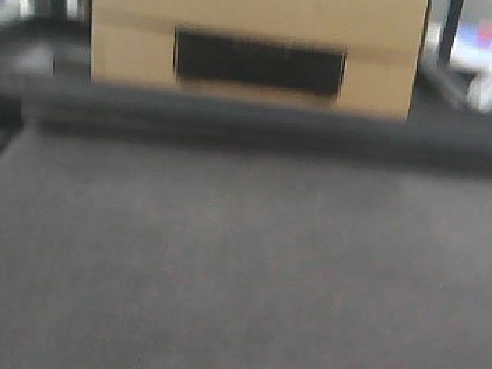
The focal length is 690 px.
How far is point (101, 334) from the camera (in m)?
0.574
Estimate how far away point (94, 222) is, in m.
0.750
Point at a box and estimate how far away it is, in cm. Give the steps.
Pixel: (313, 37)
Edges: (92, 29), (421, 43)
Size in pixels = √((421 - 92)² + (43 - 29)²) = 329 px
True size ≈ 45.8 cm
Depth = focal length · true size / size in pixels = 690 · 45.8 / 329 = 96.1 cm
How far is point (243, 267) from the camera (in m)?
0.708
